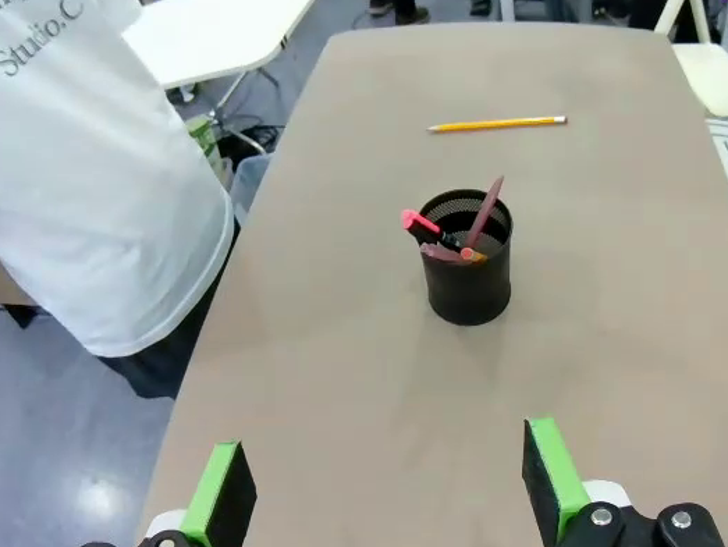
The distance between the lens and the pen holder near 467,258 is 39 cm.
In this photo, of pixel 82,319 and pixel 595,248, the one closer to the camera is pixel 595,248.
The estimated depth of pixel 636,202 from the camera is 51 cm.
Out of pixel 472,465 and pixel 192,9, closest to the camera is pixel 472,465.
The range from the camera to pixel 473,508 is 37 cm.
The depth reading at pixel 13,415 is 177 cm.
